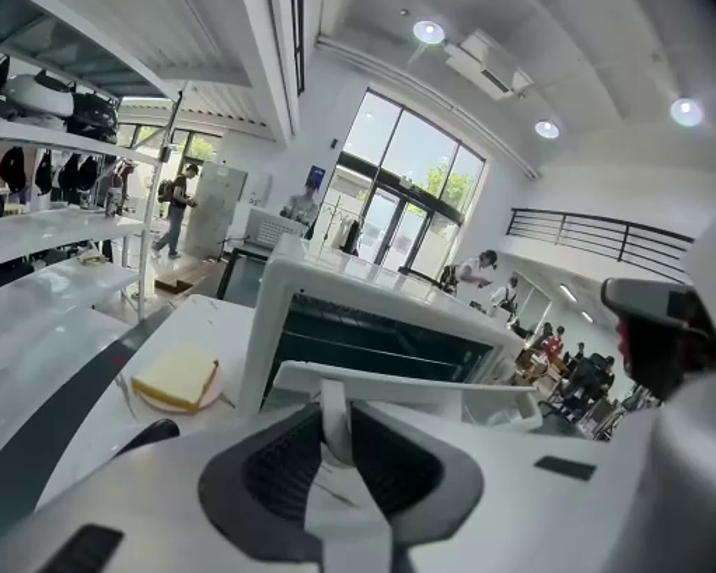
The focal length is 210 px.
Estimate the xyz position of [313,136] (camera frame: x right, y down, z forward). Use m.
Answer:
(-0.877, -3.211, 3.908)

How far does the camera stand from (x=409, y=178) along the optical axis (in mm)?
4828

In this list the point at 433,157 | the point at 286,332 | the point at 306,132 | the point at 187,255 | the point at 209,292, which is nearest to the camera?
the point at 286,332

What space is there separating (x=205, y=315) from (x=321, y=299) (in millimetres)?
479

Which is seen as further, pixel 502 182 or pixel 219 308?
pixel 502 182

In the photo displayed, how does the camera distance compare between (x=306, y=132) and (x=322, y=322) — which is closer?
(x=322, y=322)

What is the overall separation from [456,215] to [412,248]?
1.51 meters

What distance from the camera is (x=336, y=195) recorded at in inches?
178.28

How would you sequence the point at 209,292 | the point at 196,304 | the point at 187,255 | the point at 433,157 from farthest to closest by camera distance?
the point at 433,157
the point at 187,255
the point at 209,292
the point at 196,304

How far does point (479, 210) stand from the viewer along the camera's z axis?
16.614 ft

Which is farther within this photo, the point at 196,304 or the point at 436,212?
the point at 436,212

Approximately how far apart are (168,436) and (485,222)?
254.71 inches

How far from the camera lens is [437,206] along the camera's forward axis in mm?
5160

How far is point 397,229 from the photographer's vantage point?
5180 mm

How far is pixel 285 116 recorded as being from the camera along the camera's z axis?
276.3cm

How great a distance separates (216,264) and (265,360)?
405.2 cm

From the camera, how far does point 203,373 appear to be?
275mm

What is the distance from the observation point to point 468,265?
2.75 metres

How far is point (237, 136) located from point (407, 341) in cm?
528.6

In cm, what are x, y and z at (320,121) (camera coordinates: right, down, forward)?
(-72.2, -357.1, 384.7)

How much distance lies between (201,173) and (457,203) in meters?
6.00

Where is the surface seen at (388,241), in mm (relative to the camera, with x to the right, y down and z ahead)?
(774, -1117, 5223)

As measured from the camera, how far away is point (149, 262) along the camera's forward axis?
7.995ft
